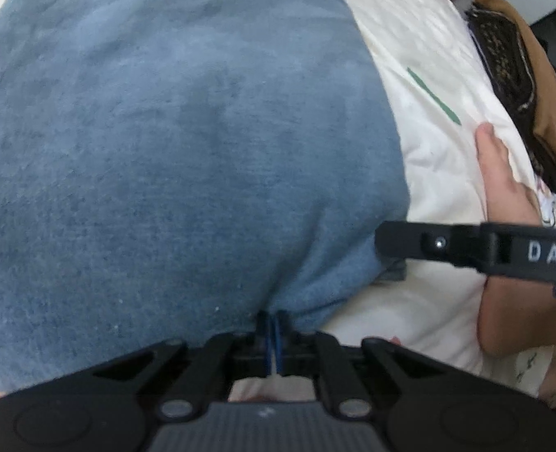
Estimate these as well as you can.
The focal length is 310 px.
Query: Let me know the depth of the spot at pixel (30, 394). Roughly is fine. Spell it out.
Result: four centimetres
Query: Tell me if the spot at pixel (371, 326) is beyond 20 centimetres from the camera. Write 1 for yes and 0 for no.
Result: 0
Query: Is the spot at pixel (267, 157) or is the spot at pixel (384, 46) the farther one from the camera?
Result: the spot at pixel (384, 46)
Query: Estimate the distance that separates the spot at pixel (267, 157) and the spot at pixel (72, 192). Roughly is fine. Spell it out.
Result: eight centimetres
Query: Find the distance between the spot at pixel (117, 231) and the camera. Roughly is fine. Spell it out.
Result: nine centimetres
